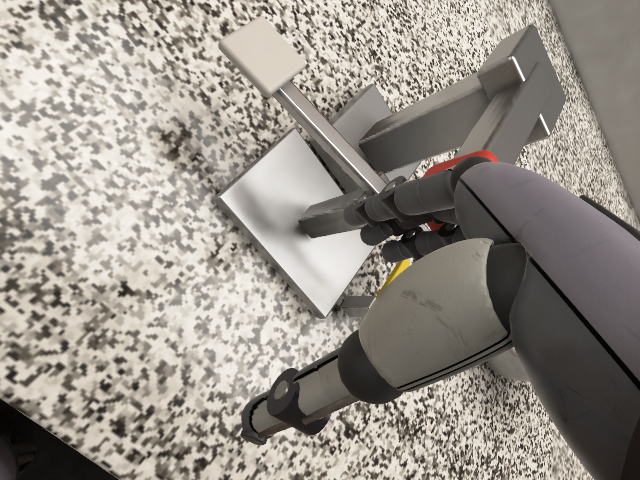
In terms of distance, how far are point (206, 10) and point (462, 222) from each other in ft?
1.096

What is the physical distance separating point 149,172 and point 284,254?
0.126 meters

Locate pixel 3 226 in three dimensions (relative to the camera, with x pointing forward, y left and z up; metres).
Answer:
(0.235, 0.194, 0.008)

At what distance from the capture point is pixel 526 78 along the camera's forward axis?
26.3cm

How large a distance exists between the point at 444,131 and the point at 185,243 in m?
0.234

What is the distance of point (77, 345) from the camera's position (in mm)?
250

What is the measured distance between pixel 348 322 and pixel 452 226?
0.247 m

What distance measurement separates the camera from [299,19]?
0.397 meters

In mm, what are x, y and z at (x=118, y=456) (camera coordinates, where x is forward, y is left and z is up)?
(257, 135, -145)

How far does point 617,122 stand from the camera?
2.950ft

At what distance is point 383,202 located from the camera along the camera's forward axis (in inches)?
5.94

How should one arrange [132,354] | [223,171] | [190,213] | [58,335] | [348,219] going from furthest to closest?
[223,171] > [190,213] > [132,354] > [58,335] > [348,219]

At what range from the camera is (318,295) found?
356mm

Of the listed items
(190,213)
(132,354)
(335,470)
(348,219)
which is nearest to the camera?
(348,219)

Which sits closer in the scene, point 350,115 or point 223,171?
point 223,171

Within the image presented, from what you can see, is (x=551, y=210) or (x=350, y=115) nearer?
(x=551, y=210)

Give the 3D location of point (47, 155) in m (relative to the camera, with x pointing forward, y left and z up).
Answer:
(0.252, 0.179, 0.056)

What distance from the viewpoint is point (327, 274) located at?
0.365m

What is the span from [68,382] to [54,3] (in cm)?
25.6

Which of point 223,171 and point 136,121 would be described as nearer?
point 136,121

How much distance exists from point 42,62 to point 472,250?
1.003 ft

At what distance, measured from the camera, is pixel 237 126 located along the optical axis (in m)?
0.339

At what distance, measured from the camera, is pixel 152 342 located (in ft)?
0.910
